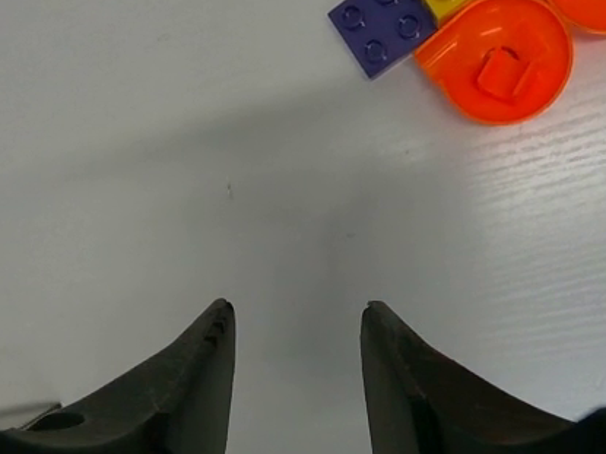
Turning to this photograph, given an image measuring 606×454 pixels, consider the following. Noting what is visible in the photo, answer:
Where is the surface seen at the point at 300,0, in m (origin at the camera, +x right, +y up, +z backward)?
(-0.001, 0.094, -0.237)

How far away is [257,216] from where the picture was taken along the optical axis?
25.4 centimetres

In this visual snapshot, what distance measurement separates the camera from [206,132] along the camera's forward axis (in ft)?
0.833

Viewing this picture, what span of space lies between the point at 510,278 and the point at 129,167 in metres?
0.174

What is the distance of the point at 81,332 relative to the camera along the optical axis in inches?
11.10

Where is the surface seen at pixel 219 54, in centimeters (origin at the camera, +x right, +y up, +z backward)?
(-3.6, 7.4, -24.8)

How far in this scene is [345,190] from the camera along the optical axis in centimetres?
24.4

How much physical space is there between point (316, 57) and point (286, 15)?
22 millimetres

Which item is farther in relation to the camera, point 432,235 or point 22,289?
point 22,289

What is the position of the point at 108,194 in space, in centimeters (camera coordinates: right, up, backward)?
(-9.1, 1.5, -26.8)

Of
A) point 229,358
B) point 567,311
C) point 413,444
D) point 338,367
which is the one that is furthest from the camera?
point 338,367

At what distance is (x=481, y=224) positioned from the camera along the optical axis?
233 mm

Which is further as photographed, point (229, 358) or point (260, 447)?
point (260, 447)

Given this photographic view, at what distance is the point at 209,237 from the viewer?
260mm

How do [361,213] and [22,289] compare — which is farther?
[22,289]

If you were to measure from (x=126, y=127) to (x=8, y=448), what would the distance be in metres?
0.238

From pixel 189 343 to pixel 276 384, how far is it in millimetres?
159

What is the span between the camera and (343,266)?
0.248 m

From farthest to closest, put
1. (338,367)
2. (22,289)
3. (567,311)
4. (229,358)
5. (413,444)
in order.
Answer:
(22,289) > (338,367) > (567,311) > (229,358) > (413,444)

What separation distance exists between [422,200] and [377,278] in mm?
38

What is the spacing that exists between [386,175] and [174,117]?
0.320ft

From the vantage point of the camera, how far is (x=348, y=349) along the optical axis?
252 mm

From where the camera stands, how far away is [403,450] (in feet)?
0.285
